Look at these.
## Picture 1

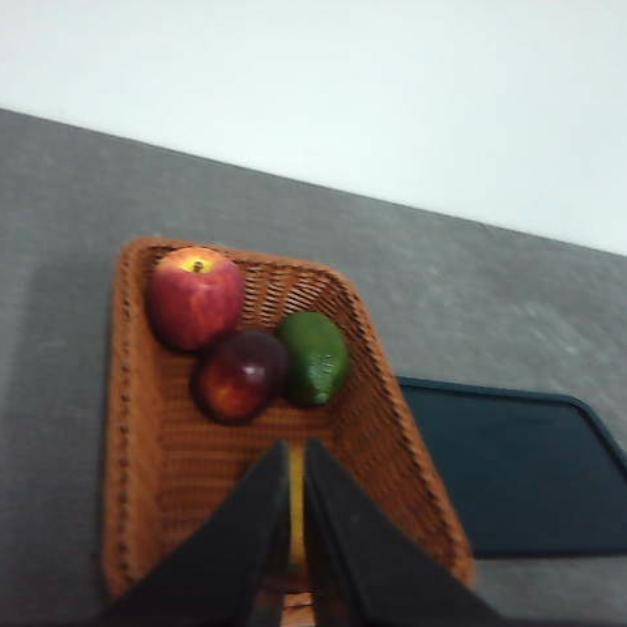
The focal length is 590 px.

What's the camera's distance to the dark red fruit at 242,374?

Depth: 14.8 in.

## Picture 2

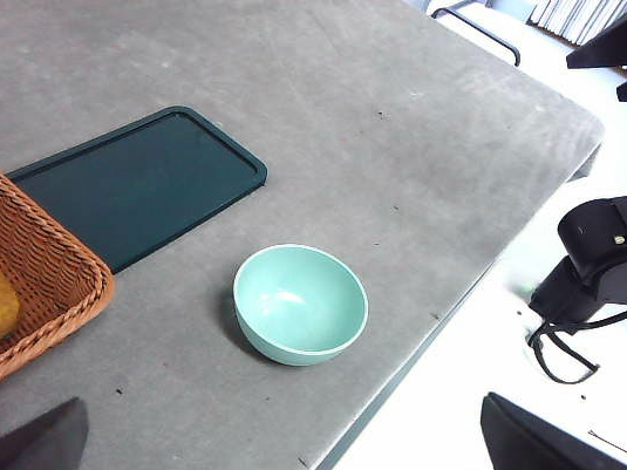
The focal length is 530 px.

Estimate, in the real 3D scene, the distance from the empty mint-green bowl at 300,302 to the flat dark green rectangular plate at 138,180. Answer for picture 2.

Close to 8.9 in.

